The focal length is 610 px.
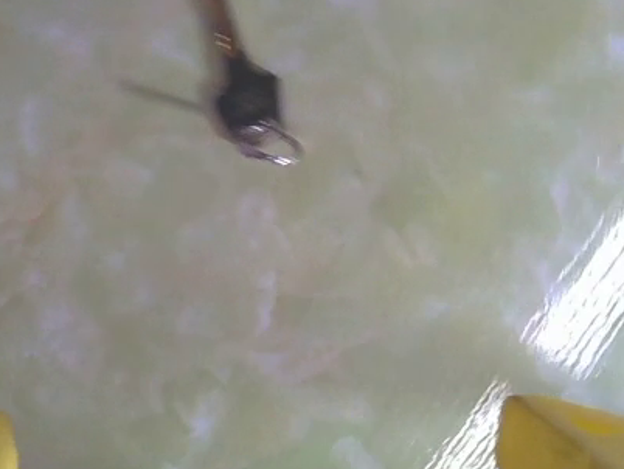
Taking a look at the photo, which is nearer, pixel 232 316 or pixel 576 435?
pixel 576 435

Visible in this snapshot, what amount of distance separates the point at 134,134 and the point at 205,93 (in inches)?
1.17

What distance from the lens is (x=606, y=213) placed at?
191 mm

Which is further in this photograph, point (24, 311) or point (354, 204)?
point (24, 311)

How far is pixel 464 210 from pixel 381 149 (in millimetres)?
32

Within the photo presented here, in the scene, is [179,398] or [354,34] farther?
[179,398]

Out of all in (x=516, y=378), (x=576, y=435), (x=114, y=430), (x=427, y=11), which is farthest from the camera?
(x=114, y=430)

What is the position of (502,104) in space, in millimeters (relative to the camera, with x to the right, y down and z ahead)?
(57, -39, 188)

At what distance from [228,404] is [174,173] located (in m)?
0.09

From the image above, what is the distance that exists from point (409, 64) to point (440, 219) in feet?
0.16

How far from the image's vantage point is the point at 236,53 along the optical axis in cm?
19.4

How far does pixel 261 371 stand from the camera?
21.7 cm

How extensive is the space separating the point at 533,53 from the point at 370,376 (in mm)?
115

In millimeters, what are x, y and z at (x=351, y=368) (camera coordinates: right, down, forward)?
(13, 46, 213)

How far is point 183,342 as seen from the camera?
219mm

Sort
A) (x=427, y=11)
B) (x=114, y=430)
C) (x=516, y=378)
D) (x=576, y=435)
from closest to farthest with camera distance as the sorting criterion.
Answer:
(x=576, y=435)
(x=427, y=11)
(x=516, y=378)
(x=114, y=430)

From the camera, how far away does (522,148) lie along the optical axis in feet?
0.62

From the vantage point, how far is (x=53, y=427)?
0.770ft

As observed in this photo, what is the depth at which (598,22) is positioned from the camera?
0.18 meters

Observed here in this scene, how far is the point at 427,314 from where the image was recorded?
20.5cm

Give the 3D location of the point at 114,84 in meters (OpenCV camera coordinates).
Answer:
(-0.069, -0.052, 0.202)

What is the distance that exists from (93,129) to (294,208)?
0.08 m

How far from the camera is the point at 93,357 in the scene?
22.6 cm
